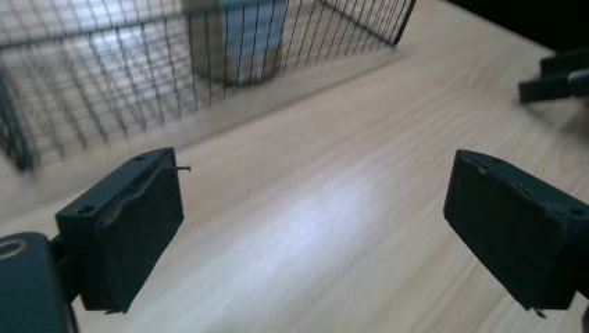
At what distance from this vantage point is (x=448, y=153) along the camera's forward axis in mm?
245

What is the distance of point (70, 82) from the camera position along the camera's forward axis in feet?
0.805

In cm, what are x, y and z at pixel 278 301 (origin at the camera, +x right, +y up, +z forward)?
(-0.9, -7.1, 15.8)

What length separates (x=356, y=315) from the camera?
0.158 meters

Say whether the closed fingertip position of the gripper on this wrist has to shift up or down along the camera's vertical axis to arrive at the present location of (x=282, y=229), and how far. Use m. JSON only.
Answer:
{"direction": "down", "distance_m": 0.037}

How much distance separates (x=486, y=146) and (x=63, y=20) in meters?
0.424

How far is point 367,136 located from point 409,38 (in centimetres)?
19.9

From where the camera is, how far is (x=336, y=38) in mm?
344

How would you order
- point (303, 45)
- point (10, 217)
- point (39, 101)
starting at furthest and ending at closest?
point (303, 45)
point (39, 101)
point (10, 217)

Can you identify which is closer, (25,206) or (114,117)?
(25,206)

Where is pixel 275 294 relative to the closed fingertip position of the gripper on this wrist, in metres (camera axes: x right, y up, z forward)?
(-0.020, -0.067, 0.049)

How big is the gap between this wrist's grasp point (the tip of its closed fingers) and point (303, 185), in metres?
0.097

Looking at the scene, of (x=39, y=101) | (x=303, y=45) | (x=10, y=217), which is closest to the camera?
(x=10, y=217)

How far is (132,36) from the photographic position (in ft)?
0.971

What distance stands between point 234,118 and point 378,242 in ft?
0.467

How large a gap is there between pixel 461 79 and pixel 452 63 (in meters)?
0.033

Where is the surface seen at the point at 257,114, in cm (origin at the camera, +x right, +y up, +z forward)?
(-3.0, 4.3, 24.7)

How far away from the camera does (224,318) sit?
151 millimetres

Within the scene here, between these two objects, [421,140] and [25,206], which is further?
[421,140]

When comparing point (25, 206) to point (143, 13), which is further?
point (143, 13)

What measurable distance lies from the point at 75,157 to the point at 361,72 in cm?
25.5

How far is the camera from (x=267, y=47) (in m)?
0.254

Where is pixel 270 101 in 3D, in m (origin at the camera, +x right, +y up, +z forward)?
(-0.021, 0.056, 0.259)

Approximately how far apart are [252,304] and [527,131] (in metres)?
0.287

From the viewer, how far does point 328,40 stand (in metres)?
0.337

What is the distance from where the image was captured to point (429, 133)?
258 mm

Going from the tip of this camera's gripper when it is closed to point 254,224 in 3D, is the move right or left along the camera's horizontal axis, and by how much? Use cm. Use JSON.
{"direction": "left", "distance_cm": 3.4}
